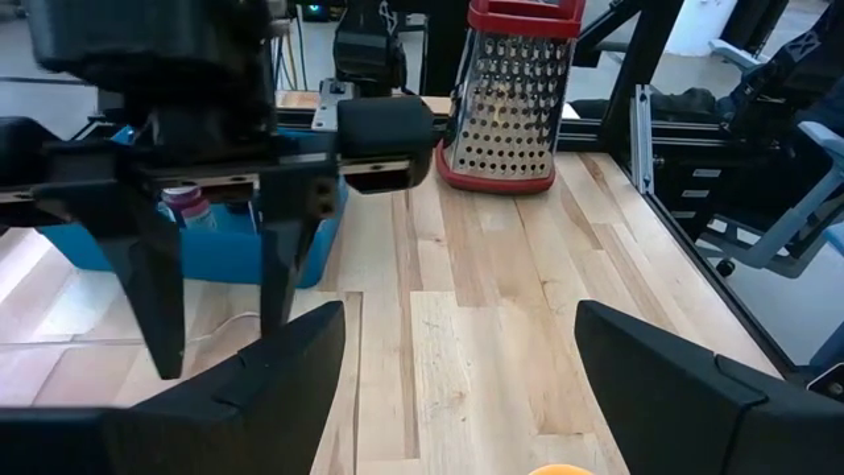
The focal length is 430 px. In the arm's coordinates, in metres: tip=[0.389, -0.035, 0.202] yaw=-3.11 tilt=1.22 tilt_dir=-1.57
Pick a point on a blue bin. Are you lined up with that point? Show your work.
Blue bin: at (218, 244)
Where the gripper would land if lowered vertically: below the image
Gap right in the image: about -0.174 m
Gap up in the image: about 0.199 m
Image right, in the arm's axes = (cos(yaw), sin(yaw)) = (cos(-3.11), sin(-3.11)) = (-1.000, -0.032)
Image up, in the arm's axes = (-sin(yaw), cos(yaw)) = (0.032, -1.000)
Move = gap right * image right + gap up * image up = -0.174 * (-1.000, -0.032) + 0.199 * (0.032, -1.000) = (0.180, -0.193) m
Target = tip + move = (0.389, -0.035) + (0.180, -0.193) = (0.569, -0.228) m
Distance to move = sqrt(0.180^2 + (-0.193)^2) = 0.264 m
Lined up (within 0.02 m)? 0.264 >= 0.02, so no
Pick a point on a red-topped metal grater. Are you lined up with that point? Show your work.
Red-topped metal grater: at (508, 99)
Where the gripper would land if lowered vertically: below the image
Gap right in the image: about 0.086 m
Gap up in the image: about 0.389 m
Image right, in the arm's axes = (cos(yaw), sin(yaw)) = (cos(-3.11), sin(-3.11)) = (-1.000, -0.032)
Image up, in the arm's axes = (-sin(yaw), cos(yaw)) = (0.032, -1.000)
Move = gap right * image right + gap up * image up = 0.086 * (-1.000, -0.032) + 0.389 * (0.032, -1.000) = (-0.074, -0.392) m
Target = tip + move = (0.389, -0.035) + (-0.074, -0.392) = (0.315, -0.427) m
Distance to move = sqrt((-0.074)^2 + (-0.392)^2) = 0.399 m
Lined up (within 0.02 m)? 0.399 >= 0.02, so no
